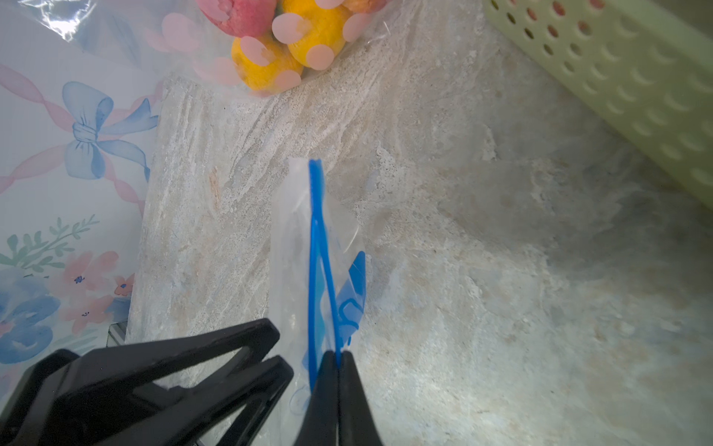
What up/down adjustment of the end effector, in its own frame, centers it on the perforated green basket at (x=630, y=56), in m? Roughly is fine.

The TCP, moving up or down in the end effector's frame to center on the perforated green basket at (x=630, y=56), needs to go 0.10 metres up.

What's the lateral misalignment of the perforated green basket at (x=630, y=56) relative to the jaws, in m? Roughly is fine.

0.12 metres to the right to line up with the perforated green basket at (x=630, y=56).

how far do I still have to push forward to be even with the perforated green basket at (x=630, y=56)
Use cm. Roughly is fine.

Estimated 6 centimetres.

